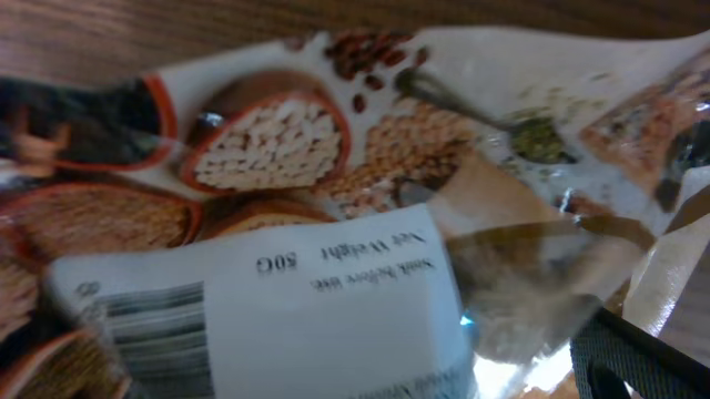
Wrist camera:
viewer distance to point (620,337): 0.075 metres
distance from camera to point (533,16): 0.081 metres
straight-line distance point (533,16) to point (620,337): 0.073 metres
